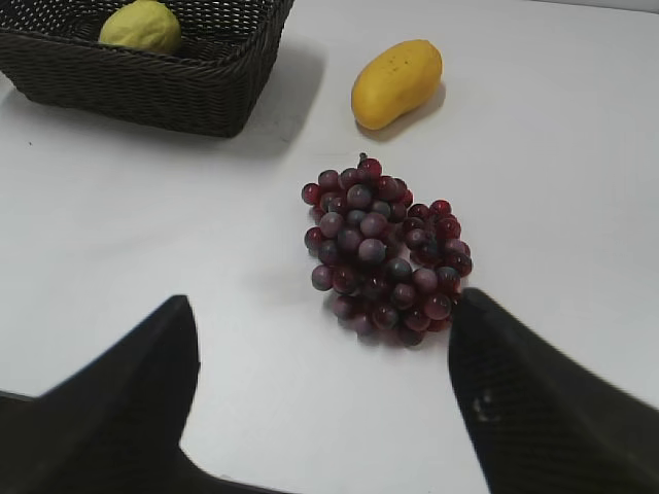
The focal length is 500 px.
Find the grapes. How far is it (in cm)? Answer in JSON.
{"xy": [383, 250], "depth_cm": 33.2}
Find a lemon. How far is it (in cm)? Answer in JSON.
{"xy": [140, 25], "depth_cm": 49.7}
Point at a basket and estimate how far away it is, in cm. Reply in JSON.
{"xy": [155, 86], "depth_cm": 43.7}
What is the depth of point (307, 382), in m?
0.337
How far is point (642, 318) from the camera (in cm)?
33.9
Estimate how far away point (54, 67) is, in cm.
46.2
